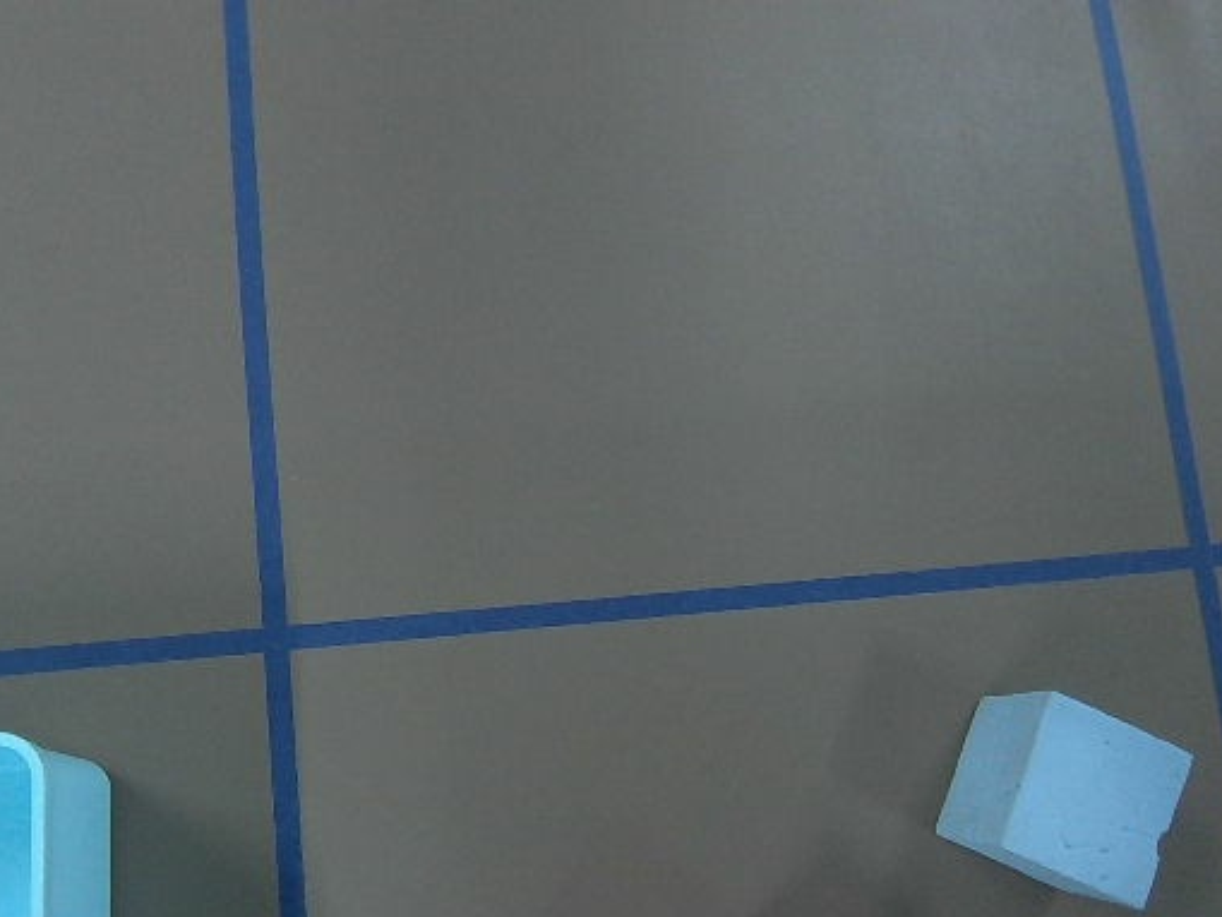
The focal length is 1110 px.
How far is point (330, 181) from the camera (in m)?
0.485
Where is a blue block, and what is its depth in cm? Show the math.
Location: (1067, 793)
Opposite edges: (1036, 878), (1094, 710)
Size in pixels = √((1094 - 1036)² + (878 - 710)²) = 178 px
True size ≈ 6.7 cm
Distance from the camera = focal length × true size / size in pixels = 1110 × 6.7 / 178 = 41.8 cm
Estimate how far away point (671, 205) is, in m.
0.501
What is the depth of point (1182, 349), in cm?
51.4
